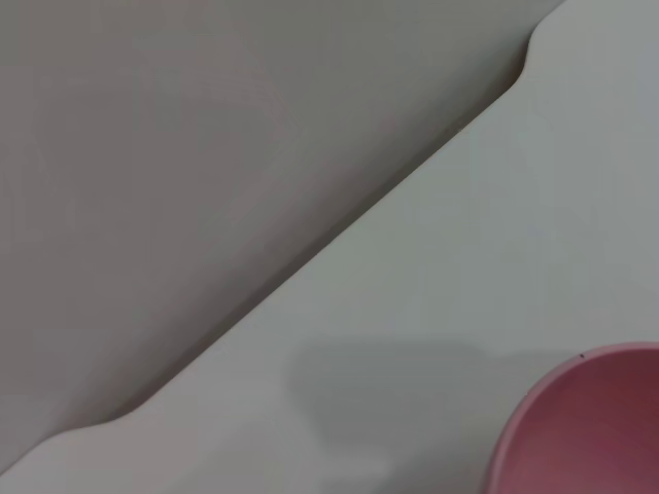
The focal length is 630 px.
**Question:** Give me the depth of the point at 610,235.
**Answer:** about 33.5 centimeters

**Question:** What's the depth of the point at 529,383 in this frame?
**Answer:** about 30.6 centimeters

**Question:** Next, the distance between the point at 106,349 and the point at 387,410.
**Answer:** about 15.2 centimeters

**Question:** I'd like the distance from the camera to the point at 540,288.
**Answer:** about 32.8 centimeters

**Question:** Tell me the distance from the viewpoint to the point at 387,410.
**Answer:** about 31.4 centimeters

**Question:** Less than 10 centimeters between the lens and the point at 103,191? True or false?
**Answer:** false

